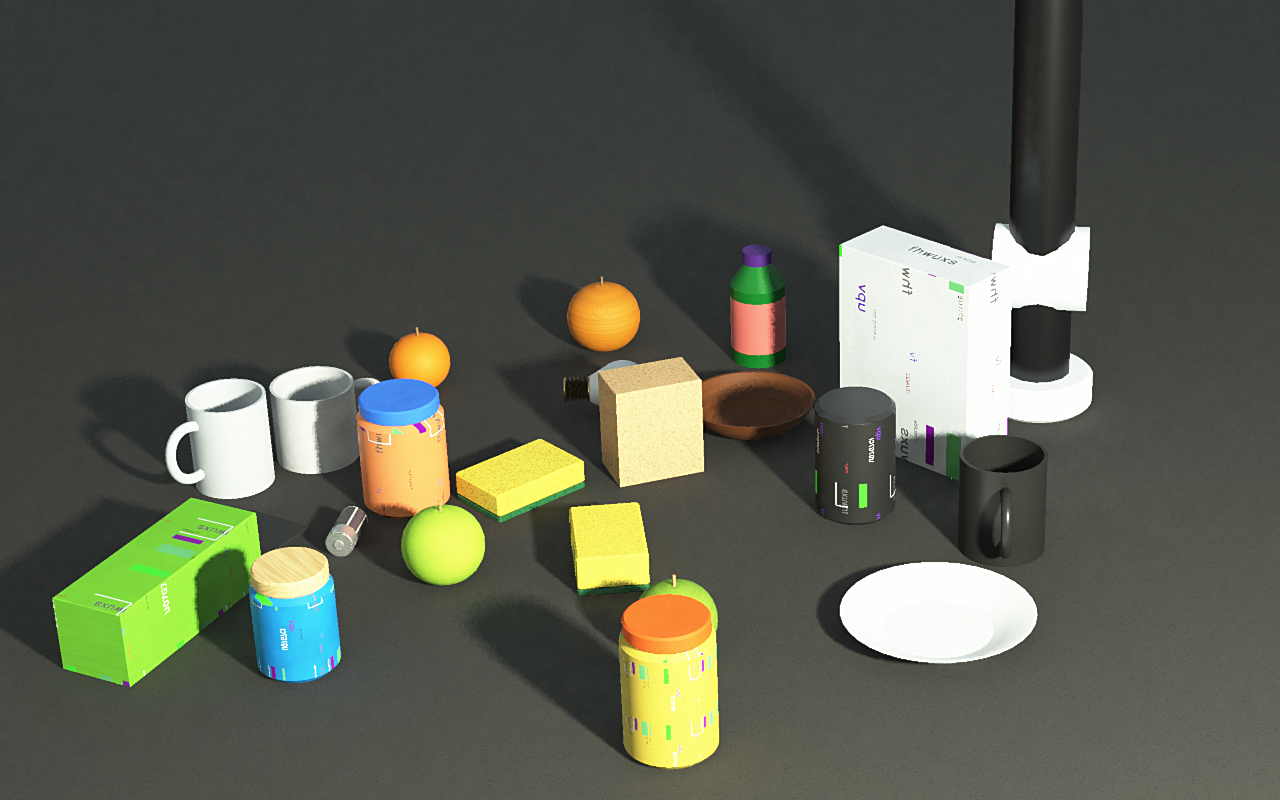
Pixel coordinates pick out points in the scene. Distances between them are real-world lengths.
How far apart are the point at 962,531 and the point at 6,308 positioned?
3.877ft

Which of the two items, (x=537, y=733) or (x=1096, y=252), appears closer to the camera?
(x=537, y=733)

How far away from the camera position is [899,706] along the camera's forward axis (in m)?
2.112

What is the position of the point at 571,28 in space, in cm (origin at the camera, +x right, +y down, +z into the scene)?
(-9.9, -53.7, 374.6)

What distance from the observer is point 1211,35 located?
3.608 metres

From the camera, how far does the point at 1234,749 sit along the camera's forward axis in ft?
6.687

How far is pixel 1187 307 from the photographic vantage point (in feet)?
9.163

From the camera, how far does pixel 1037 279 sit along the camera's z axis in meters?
2.503

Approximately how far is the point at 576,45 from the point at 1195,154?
93.1 centimetres

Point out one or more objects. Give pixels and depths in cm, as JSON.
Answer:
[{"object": "jar", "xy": [402, 448], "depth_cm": 239.1}, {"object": "mug", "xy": [1002, 500], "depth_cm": 225.5}]

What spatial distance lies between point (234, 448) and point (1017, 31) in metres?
0.835

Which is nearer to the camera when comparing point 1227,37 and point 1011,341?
point 1011,341

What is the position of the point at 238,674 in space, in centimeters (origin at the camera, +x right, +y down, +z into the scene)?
(-34.0, 23.2, 219.5)

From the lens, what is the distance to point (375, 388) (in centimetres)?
242.7

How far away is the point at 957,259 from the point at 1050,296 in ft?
0.456

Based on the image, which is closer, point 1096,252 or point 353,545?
point 353,545

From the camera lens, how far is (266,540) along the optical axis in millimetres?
2396

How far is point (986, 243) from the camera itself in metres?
2.972
